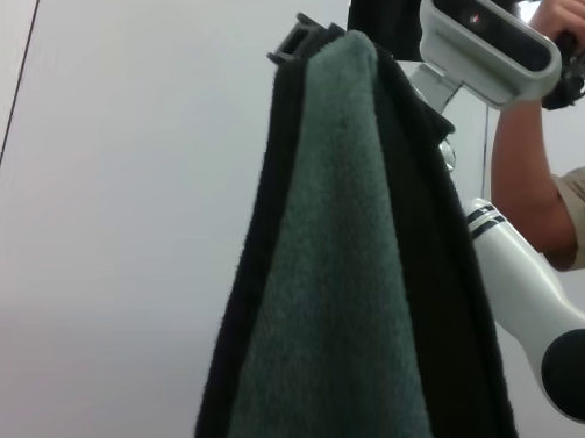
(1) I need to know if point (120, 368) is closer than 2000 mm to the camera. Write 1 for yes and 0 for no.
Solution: 1
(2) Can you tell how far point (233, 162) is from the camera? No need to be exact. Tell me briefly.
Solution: 903 mm from the camera.
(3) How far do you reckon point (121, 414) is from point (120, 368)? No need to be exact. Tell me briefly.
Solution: 50 mm
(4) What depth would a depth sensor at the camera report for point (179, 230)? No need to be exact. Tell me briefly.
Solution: It's roughly 876 mm from the lens.
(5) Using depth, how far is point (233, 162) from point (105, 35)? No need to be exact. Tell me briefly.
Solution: I get 231 mm.
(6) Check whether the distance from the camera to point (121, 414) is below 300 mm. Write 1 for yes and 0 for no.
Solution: 0
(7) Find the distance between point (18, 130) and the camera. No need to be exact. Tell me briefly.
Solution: Maybe 875 mm.
